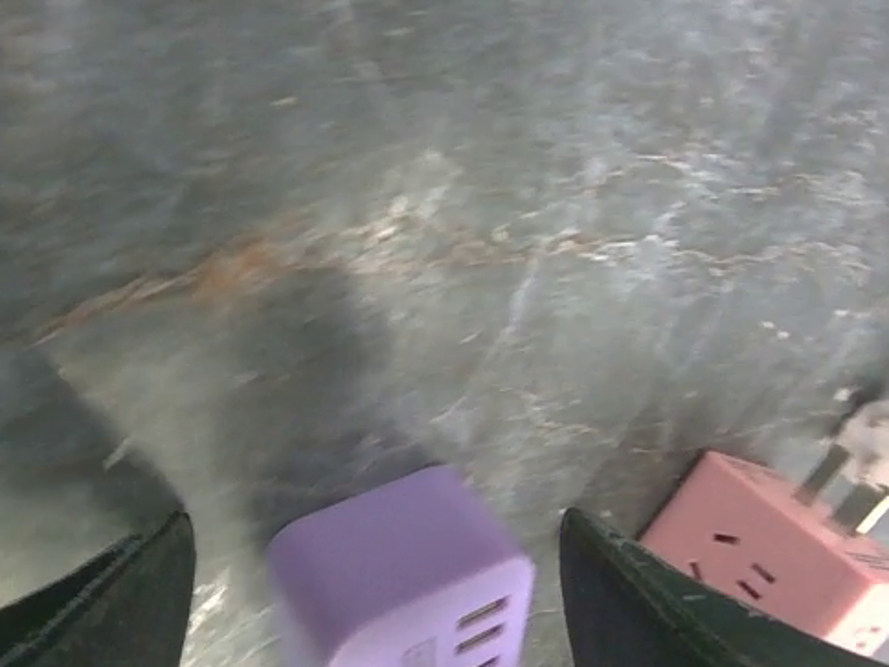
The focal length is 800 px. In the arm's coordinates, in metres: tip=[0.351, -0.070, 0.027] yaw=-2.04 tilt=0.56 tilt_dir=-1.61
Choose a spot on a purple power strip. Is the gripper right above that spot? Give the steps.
Purple power strip: at (401, 570)
Going straight down, the gripper lands at: (327, 466)
Gap right in the picture ≈ 0.005 m
Gap up in the picture ≈ -0.012 m
Picture right, in the arm's axes = (cos(yaw), sin(yaw)) = (cos(-2.04), sin(-2.04)) = (-0.452, -0.892)
Picture up, in the arm's axes = (-sin(yaw), cos(yaw)) = (0.892, -0.452)
Move = gap right × picture right + gap up × picture up = 0.005 × (-0.452, -0.892) + (-0.012) × (0.892, -0.452) = (-0.013, 0.001) m
Goal = tip + move = (0.351, -0.070) + (-0.013, 0.001) = (0.338, -0.069) m
Distance to move = √((-0.013)² + 0.001²) = 0.013 m
Lined up (within 0.02 m)? 0.013 < 0.02, so yes
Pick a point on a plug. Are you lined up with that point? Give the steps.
Plug: at (757, 542)
Going straight down, the gripper lands at: (327, 466)
Gap right in the picture ≈ 0.120 m
Gap up in the picture ≈ -0.059 m
Picture right, in the arm's axes = (cos(yaw), sin(yaw)) = (cos(-2.04), sin(-2.04)) = (-0.452, -0.892)
Picture up, in the arm's axes = (-sin(yaw), cos(yaw)) = (0.892, -0.452)
Move = gap right × picture right + gap up × picture up = 0.120 × (-0.452, -0.892) + (-0.059) × (0.892, -0.452) = (-0.107, -0.080) m
Goal = tip + move = (0.351, -0.070) + (-0.107, -0.080) = (0.244, -0.150) m
Distance to move = √((-0.107)² + (-0.080)²) = 0.134 m
Lined up (within 0.02 m)? 0.134 ≥ 0.02, so no
